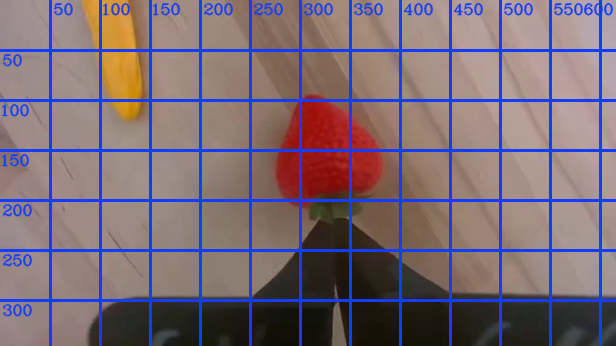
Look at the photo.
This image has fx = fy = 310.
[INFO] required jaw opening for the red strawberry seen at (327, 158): 3.8 cm
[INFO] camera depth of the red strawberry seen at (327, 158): 10.9 cm
